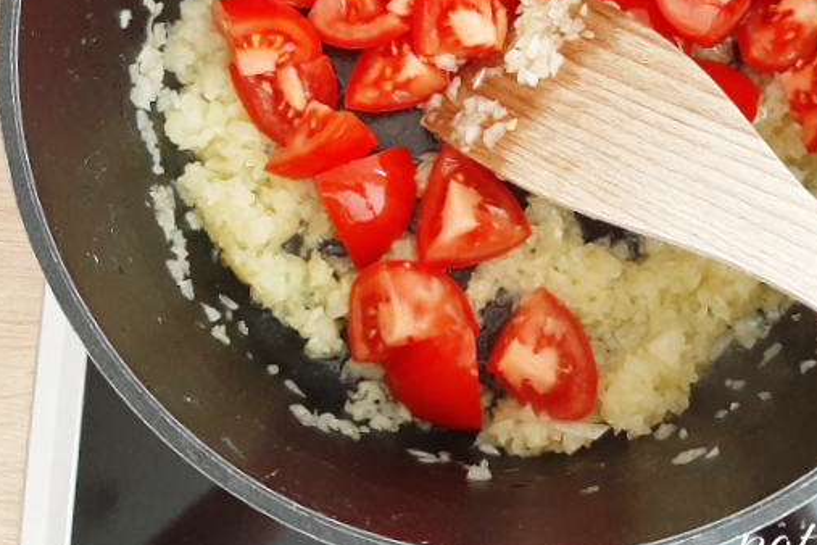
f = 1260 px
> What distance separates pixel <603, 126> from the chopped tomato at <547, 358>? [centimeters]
Approx. 8 cm.
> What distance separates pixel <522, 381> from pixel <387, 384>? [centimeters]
Approx. 5 cm.
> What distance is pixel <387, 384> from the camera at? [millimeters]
Approx. 411 mm.
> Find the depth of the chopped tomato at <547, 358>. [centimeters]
Approx. 40 cm.
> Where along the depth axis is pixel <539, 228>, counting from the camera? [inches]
Approx. 17 in.
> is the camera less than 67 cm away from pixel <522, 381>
Yes.
